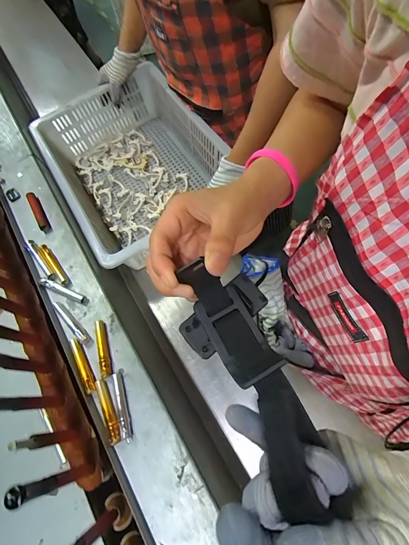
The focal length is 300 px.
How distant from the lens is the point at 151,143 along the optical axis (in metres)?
0.837

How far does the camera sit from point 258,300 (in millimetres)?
242

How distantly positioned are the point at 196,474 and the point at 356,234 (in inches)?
14.31

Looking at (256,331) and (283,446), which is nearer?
(283,446)

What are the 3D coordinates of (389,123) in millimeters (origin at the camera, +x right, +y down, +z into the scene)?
(121, -97, 196)

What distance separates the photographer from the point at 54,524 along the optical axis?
397 mm

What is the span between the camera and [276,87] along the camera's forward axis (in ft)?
1.637

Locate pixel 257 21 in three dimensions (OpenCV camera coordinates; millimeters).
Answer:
(87, -414, 495)

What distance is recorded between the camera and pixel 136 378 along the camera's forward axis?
0.455 metres

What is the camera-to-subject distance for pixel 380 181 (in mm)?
212

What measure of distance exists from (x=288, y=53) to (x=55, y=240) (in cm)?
47.5

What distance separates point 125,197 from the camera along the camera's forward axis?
786 mm

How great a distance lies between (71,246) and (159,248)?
395 mm

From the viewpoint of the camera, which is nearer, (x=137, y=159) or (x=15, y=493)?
(x=15, y=493)

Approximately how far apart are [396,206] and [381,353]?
14.0 centimetres

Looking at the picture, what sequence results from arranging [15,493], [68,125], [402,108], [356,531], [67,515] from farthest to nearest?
[68,125]
[67,515]
[15,493]
[402,108]
[356,531]

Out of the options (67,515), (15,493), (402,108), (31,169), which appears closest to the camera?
(402,108)

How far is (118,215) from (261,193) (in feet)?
1.922

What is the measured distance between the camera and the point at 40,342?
462mm

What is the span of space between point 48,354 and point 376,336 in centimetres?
43.7

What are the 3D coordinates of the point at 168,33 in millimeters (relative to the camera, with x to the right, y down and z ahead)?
(-63, -425, 533)

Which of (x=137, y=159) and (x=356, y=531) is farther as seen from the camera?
(x=137, y=159)

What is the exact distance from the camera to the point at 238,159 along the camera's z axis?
0.569 m
